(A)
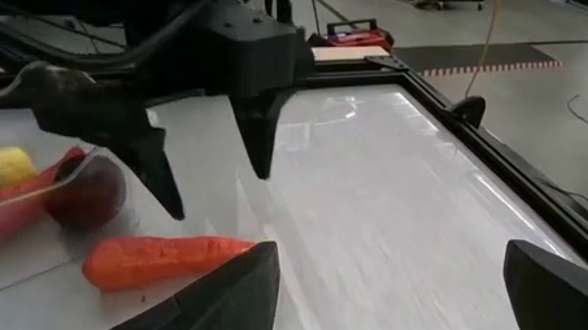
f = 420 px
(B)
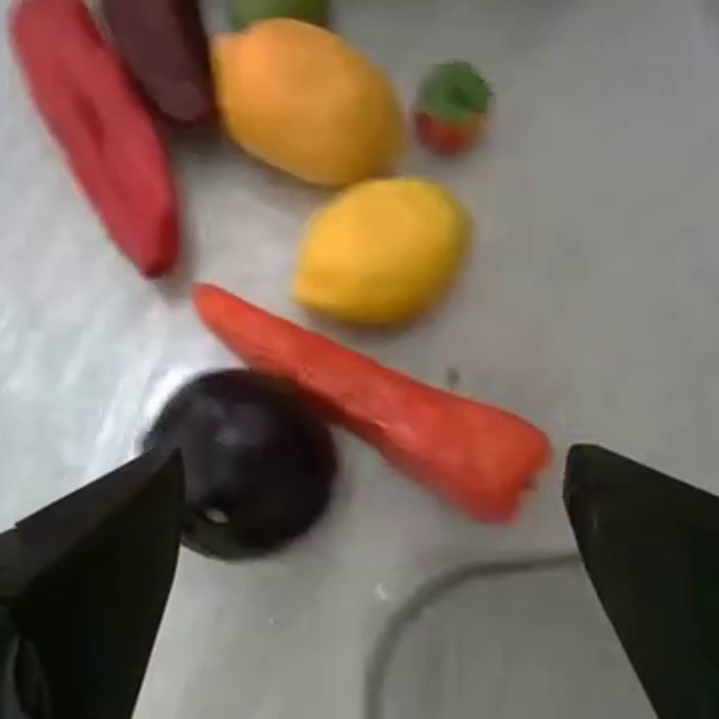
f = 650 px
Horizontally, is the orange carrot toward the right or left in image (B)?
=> Right.
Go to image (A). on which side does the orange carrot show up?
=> Left.
